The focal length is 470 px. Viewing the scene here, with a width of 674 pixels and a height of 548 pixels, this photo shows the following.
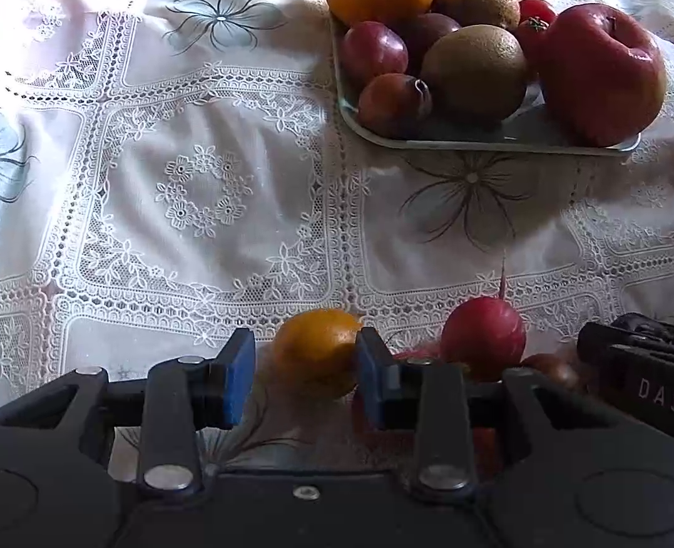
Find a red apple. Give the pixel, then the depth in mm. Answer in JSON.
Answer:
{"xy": [603, 72], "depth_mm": 192}

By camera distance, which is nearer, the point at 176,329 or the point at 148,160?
the point at 176,329

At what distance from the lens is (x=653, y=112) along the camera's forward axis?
0.198 metres

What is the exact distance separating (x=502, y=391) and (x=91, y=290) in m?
0.161

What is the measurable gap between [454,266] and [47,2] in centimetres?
30.9

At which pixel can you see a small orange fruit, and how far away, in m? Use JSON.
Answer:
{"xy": [316, 360], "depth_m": 0.174}

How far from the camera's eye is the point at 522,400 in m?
0.085

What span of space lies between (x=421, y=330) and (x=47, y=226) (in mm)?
177

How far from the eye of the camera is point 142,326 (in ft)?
0.591

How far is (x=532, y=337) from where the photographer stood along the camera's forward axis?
208 millimetres

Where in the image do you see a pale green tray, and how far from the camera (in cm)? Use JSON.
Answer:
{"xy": [435, 143], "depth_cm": 22.2}

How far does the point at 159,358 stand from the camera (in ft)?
0.582

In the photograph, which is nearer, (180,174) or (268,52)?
(180,174)

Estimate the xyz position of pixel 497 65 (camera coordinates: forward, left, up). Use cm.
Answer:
(21.0, -8.3, 10.3)

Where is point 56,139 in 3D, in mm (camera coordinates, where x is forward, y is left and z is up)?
(211, 151, 70)

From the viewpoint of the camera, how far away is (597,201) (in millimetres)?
244

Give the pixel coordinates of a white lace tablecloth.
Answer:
[178, 197]

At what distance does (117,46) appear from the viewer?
0.786 ft

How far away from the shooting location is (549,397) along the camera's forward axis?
0.288 feet

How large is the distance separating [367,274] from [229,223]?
0.228ft
